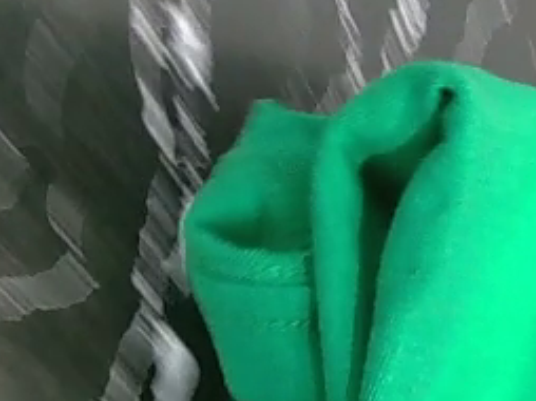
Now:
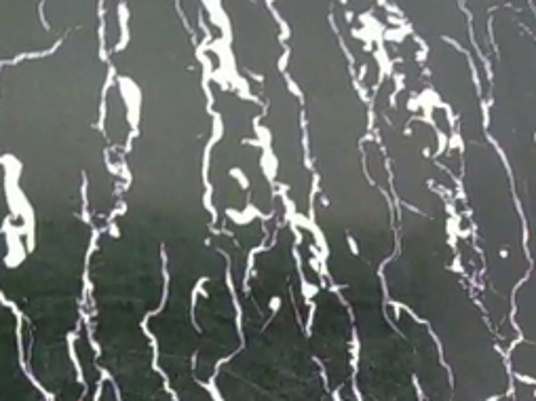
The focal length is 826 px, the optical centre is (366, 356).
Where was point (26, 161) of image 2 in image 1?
out of view
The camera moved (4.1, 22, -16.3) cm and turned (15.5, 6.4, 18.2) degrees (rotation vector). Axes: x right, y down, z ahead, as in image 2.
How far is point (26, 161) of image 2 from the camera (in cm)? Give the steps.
In image 1: out of view, so can't triangulate
Depth by eye ≈ 37.0 cm
